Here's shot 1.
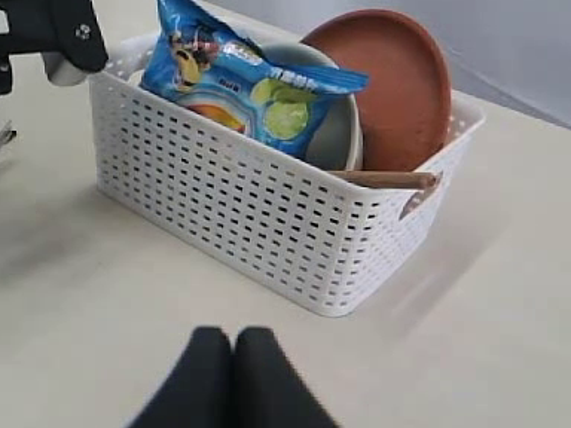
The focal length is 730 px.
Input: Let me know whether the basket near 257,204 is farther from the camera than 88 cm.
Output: no
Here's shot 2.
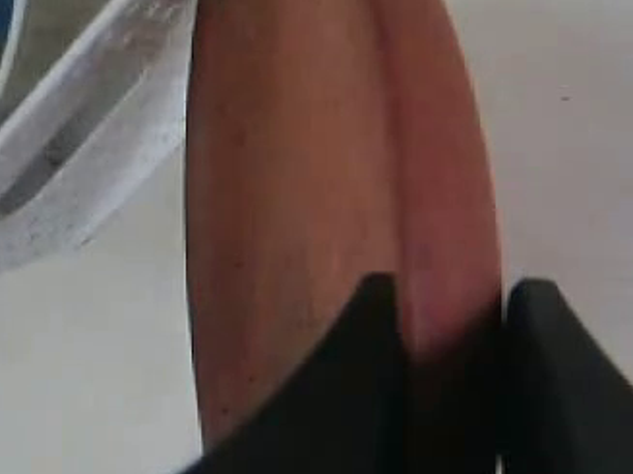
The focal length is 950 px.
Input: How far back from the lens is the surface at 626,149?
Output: roughly 23.0 cm
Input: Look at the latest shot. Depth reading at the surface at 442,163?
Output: roughly 9.8 cm
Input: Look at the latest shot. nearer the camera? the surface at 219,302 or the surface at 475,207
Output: the surface at 475,207
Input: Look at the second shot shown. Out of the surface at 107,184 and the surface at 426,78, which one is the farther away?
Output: the surface at 107,184
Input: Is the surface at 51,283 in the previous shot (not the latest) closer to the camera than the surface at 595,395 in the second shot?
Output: no
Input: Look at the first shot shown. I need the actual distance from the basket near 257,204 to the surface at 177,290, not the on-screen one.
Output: roughly 7.0 cm
